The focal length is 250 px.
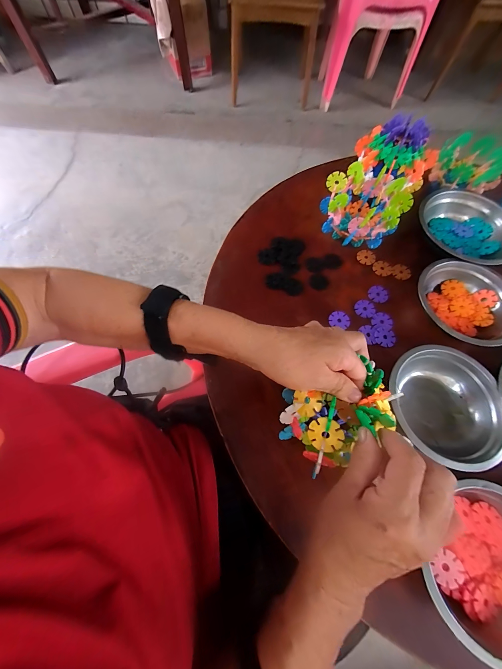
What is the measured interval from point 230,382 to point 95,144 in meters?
1.628

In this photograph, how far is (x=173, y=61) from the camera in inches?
58.52

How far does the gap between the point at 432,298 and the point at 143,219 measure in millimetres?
1301

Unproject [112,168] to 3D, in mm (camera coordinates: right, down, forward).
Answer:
(-699, -839, 1273)

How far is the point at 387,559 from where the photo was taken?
158 millimetres

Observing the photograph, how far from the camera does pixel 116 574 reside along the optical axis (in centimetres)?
15.5

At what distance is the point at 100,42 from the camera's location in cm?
152.0

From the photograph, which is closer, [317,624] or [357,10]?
[317,624]

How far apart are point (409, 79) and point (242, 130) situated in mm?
982

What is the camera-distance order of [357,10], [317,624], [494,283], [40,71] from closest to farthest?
1. [317,624]
2. [494,283]
3. [357,10]
4. [40,71]

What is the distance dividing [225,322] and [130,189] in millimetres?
1415

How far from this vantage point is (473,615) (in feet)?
0.816

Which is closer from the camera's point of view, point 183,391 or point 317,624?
point 317,624

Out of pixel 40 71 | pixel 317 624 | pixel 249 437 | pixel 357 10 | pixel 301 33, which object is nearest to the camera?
pixel 317 624

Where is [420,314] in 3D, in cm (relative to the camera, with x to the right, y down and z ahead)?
(26.4, -3.1, 39.2)

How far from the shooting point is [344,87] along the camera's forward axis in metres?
1.498

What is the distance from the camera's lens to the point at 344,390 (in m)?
0.223

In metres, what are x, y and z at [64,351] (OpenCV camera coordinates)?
(-0.250, 0.022, 0.336)

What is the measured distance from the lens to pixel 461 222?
0.459 m

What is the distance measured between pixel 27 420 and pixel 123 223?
1.373m

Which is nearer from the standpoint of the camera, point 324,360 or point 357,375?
point 324,360

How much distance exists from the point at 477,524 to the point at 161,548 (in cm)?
33.0

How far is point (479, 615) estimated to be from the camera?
0.810 ft
